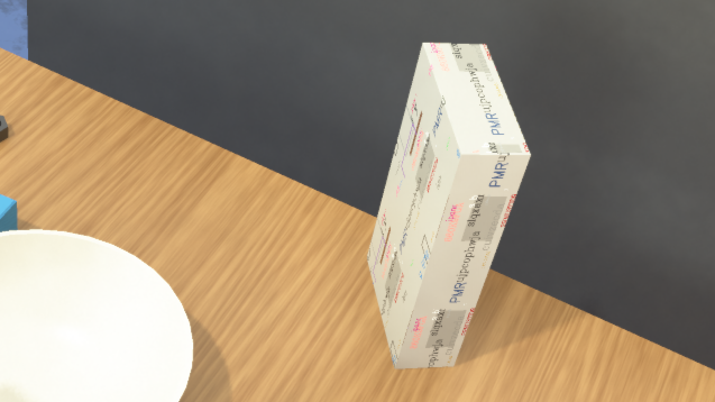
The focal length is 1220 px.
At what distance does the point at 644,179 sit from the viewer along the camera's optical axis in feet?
3.110

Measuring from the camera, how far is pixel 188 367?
64.9cm

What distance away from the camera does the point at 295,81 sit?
40.97 inches

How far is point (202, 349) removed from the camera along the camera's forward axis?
2.398 feet

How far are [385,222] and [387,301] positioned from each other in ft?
0.160

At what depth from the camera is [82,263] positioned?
70.8cm

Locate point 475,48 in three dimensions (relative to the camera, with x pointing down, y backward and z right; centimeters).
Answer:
(-8.6, -68.9, 6.6)

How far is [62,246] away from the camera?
2.311ft

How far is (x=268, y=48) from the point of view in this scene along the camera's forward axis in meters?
1.032

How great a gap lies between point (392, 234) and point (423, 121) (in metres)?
0.092

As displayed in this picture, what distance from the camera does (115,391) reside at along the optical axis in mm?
692

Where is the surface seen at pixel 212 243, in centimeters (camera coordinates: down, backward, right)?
(2.7, -79.4, -9.4)
